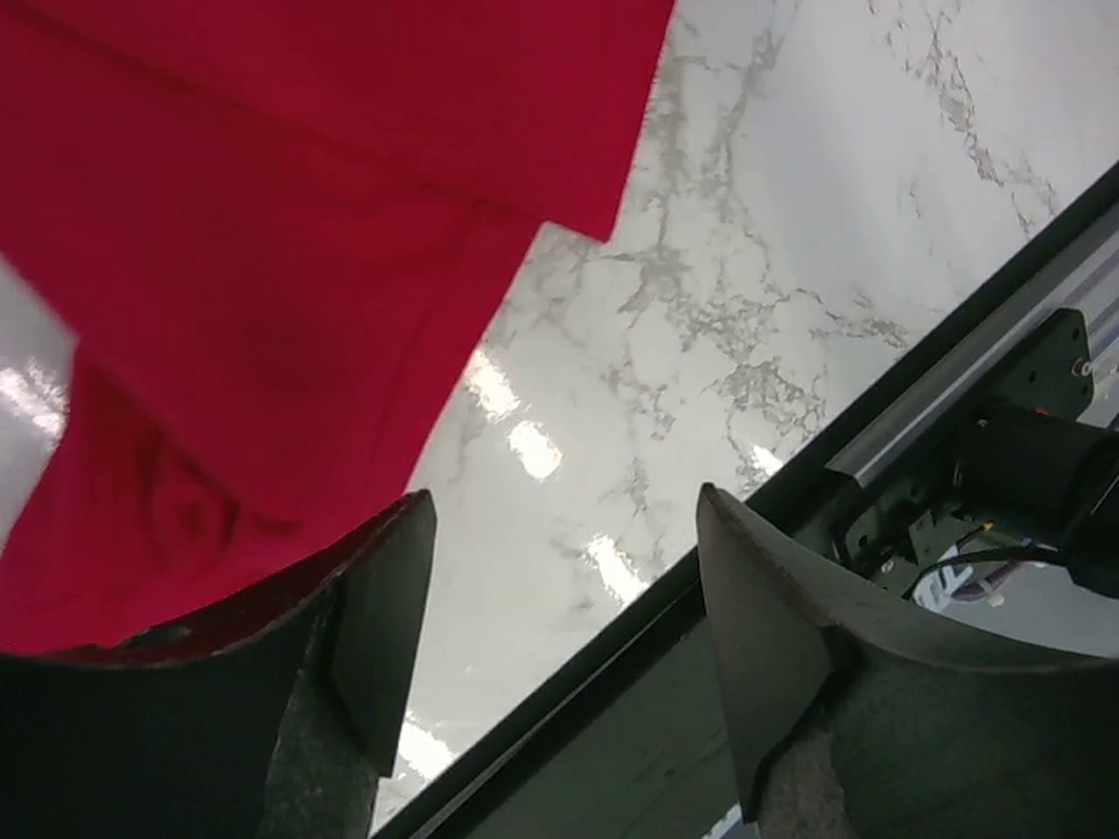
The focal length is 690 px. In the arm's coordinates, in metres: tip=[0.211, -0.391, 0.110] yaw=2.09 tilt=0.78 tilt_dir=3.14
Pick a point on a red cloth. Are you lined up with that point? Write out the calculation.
Red cloth: at (277, 205)
Spot straight below the gripper: (438, 422)
Gap right in the picture: about -0.046 m
Gap up in the picture: about 0.068 m
Picture right, in the arm's axes = (cos(yaw), sin(yaw)) = (cos(2.09), sin(2.09)) = (-0.496, 0.868)
Picture up, in the arm's axes = (-sin(yaw), cos(yaw)) = (-0.868, -0.496)
Move = gap right * picture right + gap up * picture up = -0.046 * (-0.496, 0.868) + 0.068 * (-0.868, -0.496) = (-0.036, -0.074) m
Goal = tip + move = (0.211, -0.391) + (-0.036, -0.074) = (0.175, -0.465) m
Length of the move = sqrt((-0.036)^2 + (-0.074)^2) = 0.082 m
Lined up (within 0.02 m)? 0.082 >= 0.02, so no
